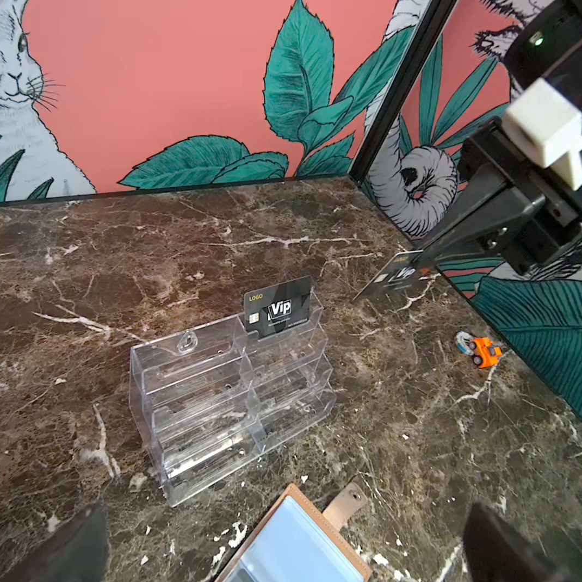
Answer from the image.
Prompt: The gripper needs to line up with the black Vip credit card @ [395, 277]; what side-to-side move does that take? Answer in inches. Round it. Write numbers in words.
Response: four inches to the right

Prompt: Still short of the black Vip credit card @ [395, 277] after the jaws advance 16 inches straight ahead? Yes or no?
Response: no

